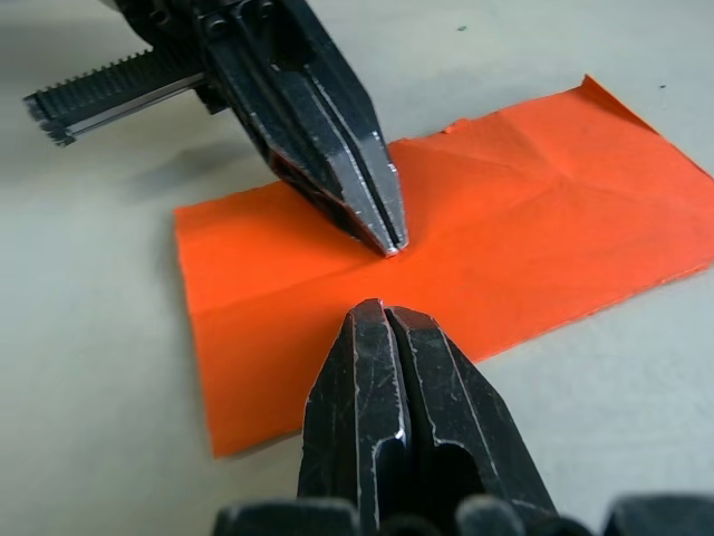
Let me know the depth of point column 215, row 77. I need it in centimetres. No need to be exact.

12 centimetres

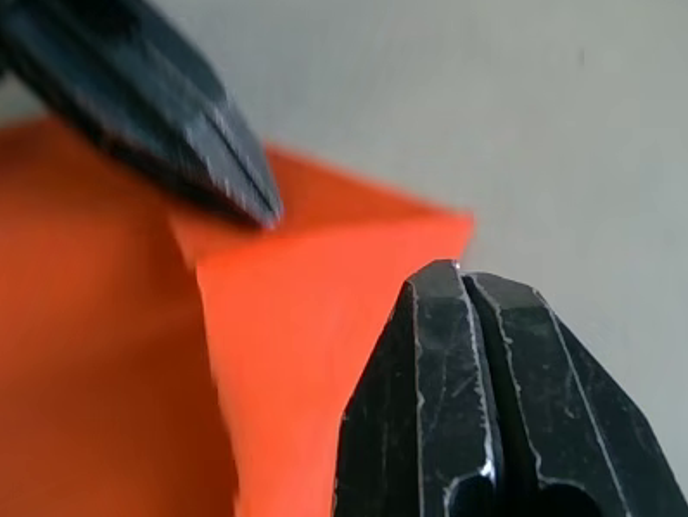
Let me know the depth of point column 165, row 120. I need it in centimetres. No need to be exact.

15 centimetres

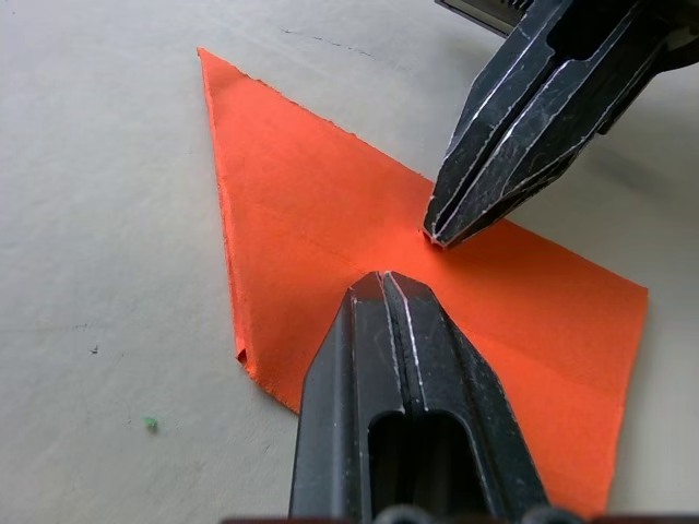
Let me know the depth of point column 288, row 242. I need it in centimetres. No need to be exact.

10 centimetres

